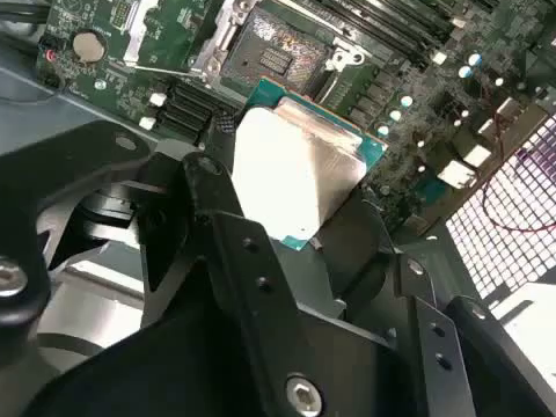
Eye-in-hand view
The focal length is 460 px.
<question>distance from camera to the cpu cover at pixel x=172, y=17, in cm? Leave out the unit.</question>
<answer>28.9</answer>
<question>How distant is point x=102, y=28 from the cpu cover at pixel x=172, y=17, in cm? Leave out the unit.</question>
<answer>4.7</answer>
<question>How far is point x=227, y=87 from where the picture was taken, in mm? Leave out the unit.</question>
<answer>316</answer>
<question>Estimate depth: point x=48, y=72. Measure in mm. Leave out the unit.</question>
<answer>307</answer>
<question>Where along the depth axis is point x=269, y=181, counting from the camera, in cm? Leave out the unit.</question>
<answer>14.5</answer>
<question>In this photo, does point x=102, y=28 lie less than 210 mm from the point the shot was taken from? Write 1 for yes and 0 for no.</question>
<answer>0</answer>
